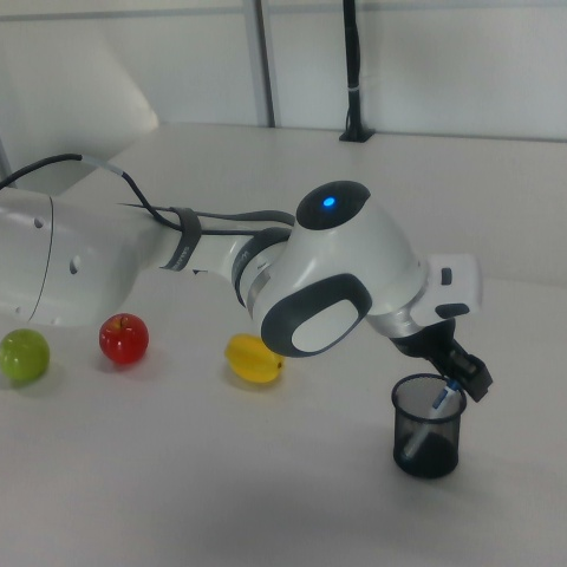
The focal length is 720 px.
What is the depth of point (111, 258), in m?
0.58
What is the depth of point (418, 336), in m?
0.76
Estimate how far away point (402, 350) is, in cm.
79.7
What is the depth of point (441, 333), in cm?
77.0
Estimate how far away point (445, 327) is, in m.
0.77
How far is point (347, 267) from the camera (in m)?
0.67
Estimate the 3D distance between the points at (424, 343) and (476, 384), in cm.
8.4
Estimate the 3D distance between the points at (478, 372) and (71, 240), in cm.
46.5
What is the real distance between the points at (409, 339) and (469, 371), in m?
0.08
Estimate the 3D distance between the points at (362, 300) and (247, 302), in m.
0.12
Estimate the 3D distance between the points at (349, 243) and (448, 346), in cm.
21.2
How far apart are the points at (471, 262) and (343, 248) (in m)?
0.16
